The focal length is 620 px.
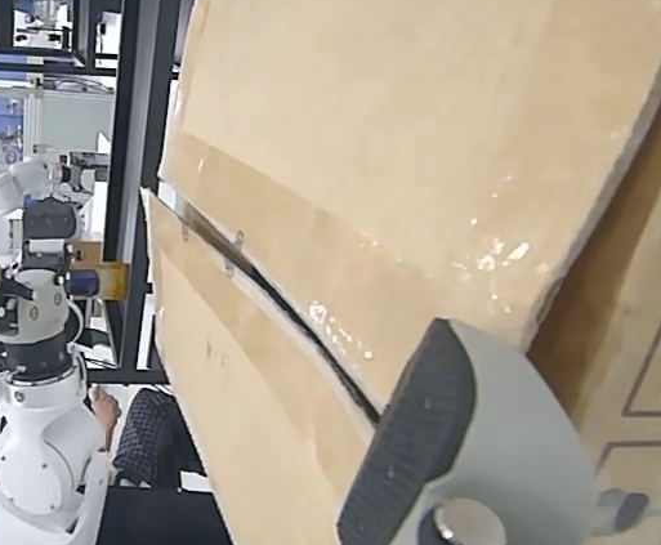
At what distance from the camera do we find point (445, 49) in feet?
0.460

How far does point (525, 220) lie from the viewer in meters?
0.118

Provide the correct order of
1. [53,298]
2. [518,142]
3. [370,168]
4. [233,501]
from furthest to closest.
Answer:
[53,298], [233,501], [370,168], [518,142]

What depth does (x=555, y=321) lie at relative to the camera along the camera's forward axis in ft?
0.403

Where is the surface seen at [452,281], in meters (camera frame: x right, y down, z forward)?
(0.021, 0.003, 0.129)

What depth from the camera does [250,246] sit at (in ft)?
0.755

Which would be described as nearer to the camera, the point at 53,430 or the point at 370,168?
the point at 370,168

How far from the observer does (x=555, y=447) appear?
91 mm

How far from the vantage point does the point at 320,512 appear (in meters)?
0.179

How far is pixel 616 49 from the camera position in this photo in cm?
10.9

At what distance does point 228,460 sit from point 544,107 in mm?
190

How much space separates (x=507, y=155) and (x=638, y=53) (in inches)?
0.95

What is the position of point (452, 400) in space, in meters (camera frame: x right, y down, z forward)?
(0.016, 0.019, 0.095)

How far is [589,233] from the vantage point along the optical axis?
0.115 metres

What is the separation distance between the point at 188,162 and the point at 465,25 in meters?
0.214

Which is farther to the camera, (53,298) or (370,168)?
(53,298)

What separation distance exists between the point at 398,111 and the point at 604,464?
82mm

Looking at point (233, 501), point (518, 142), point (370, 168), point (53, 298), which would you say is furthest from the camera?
point (53, 298)

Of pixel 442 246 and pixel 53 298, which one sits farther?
pixel 53 298

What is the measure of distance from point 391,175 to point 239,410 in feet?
0.423

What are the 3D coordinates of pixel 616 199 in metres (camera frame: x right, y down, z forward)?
(0.043, -0.011, 0.115)

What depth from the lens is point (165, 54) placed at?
2.497 feet
